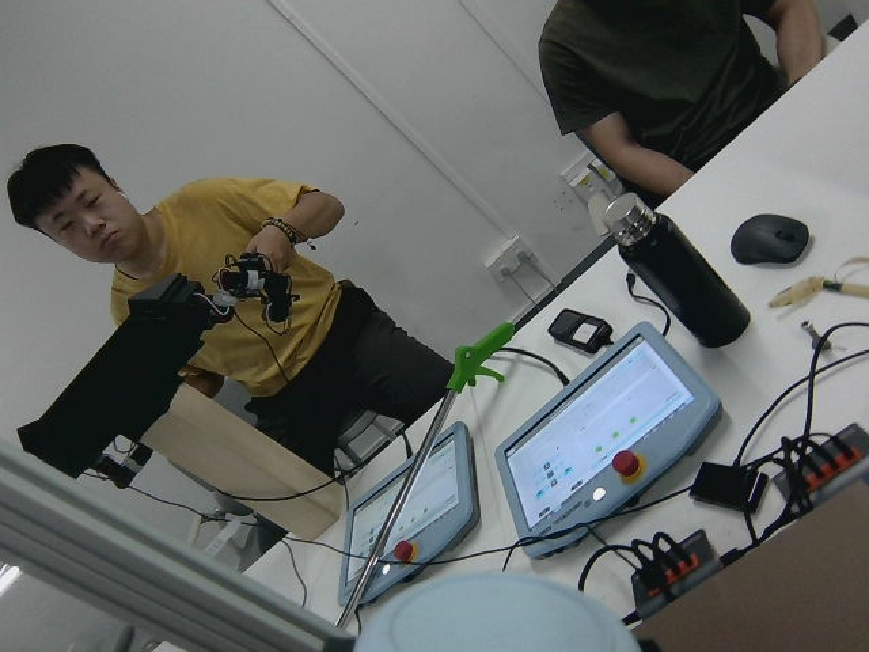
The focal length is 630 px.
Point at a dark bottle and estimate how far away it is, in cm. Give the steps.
Pixel: (656, 250)
Edge pixels: (612, 201), (735, 337)
Size in pixels = √((735 − 612)² + (337 − 201)²) = 183 px
Actual size ≈ 23.8 cm
Distance = focal length × actual size ÷ size in pixels = 630 × 23.8 ÷ 183 = 81.9 cm
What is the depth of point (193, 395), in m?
1.06
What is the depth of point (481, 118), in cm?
216.2
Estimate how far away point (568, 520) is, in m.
0.74
